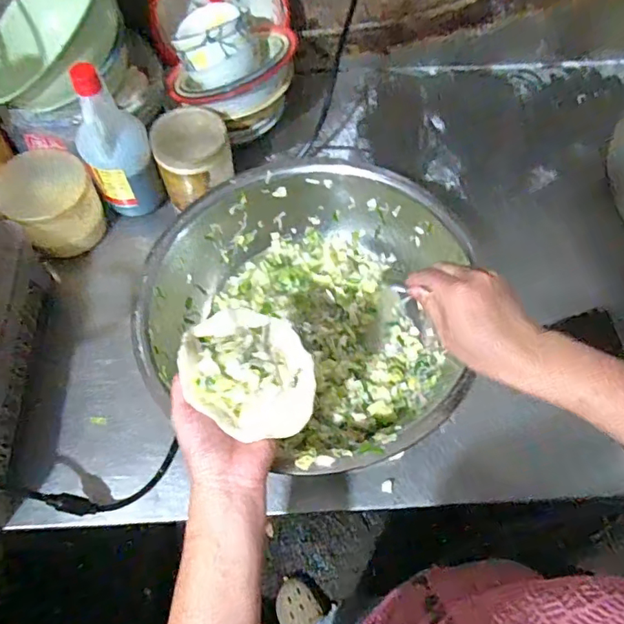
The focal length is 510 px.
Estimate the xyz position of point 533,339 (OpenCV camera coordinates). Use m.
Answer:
(0.171, 0.021, 0.393)

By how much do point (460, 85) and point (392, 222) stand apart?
38.3 centimetres

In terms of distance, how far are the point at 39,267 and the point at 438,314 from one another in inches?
21.28

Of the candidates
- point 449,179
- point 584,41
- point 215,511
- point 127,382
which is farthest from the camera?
point 584,41

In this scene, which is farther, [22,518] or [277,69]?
[277,69]

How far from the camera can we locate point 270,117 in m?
0.765

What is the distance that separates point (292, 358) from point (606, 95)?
0.798m

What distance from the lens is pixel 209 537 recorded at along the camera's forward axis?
0.385 meters

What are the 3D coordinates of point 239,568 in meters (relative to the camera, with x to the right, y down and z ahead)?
(-0.054, 0.189, 0.376)

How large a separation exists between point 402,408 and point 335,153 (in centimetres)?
44.6

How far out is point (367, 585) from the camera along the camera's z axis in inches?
50.60

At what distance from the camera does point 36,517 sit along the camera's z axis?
57.1 cm

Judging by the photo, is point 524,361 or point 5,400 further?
point 5,400

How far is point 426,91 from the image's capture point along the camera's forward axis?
2.823 feet

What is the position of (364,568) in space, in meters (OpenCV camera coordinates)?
(0.132, 0.651, 1.296)

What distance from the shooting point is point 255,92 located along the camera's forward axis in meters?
0.711

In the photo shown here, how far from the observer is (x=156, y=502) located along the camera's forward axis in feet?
1.918

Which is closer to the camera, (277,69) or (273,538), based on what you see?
(277,69)

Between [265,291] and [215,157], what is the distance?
0.189 metres

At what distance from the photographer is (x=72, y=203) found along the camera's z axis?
64.2 cm

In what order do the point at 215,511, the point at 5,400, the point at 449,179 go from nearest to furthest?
the point at 215,511
the point at 5,400
the point at 449,179

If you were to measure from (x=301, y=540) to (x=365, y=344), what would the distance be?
2.961ft

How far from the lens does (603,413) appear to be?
376mm
